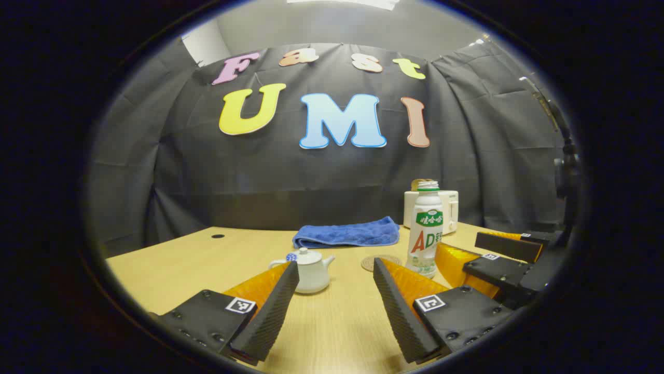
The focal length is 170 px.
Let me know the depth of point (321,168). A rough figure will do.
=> 71 cm
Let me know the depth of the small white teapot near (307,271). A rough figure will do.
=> 24 cm
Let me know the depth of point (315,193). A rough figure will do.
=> 71 cm
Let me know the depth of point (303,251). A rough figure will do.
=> 27 cm
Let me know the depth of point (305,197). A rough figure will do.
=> 71 cm
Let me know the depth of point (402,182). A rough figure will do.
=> 74 cm
